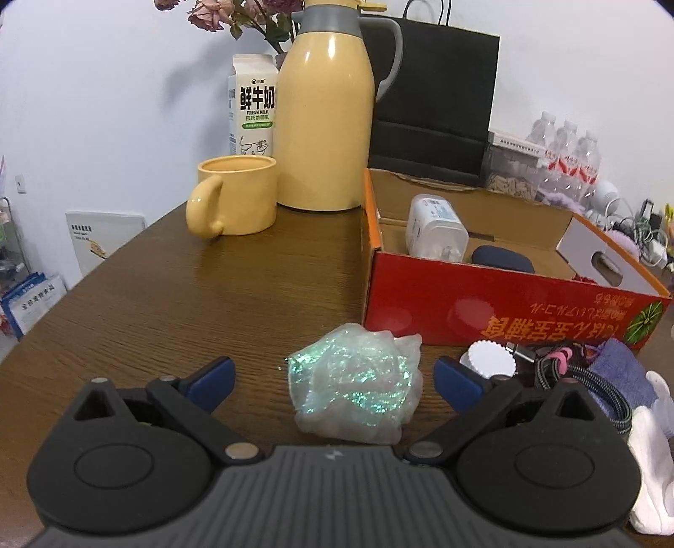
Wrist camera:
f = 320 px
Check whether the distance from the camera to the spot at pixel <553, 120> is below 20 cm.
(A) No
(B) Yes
(A) No
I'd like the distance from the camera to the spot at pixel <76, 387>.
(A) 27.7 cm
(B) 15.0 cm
(B) 15.0 cm
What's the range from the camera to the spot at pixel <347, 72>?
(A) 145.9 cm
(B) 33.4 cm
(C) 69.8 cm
(B) 33.4 cm
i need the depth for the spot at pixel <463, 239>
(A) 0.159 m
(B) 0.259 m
(B) 0.259 m
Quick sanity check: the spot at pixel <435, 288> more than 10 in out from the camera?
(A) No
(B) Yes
(A) No
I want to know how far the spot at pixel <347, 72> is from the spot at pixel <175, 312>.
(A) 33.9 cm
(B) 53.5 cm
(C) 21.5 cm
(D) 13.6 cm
(A) 33.9 cm
